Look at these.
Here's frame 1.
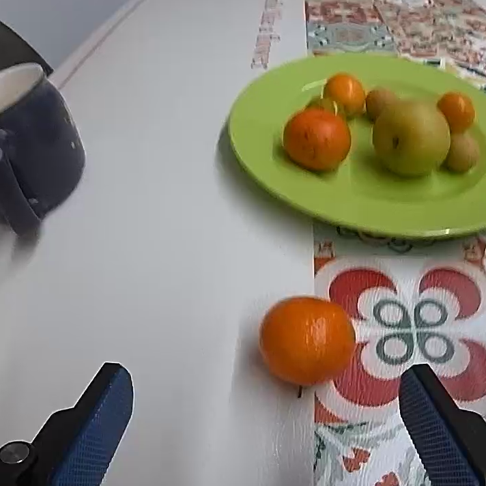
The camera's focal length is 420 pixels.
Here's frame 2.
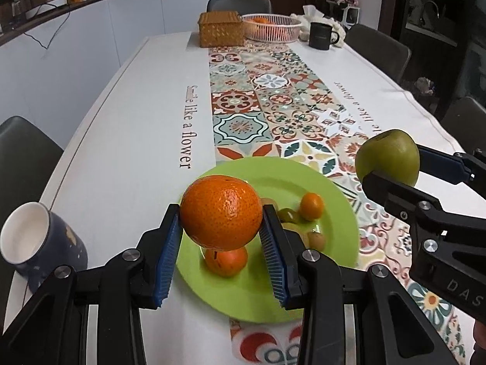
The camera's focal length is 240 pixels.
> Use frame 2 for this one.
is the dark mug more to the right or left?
Right.
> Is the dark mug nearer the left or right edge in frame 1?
Left.
